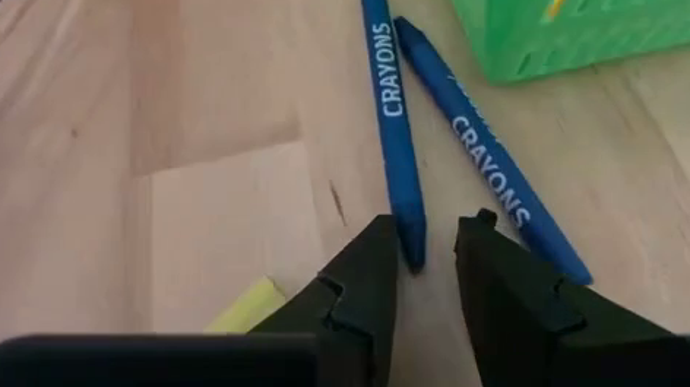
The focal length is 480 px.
The yellow eraser seen at (247,308) closer than 87 millimetres to the fingertips? Write 1 for yes and 0 for no.
1
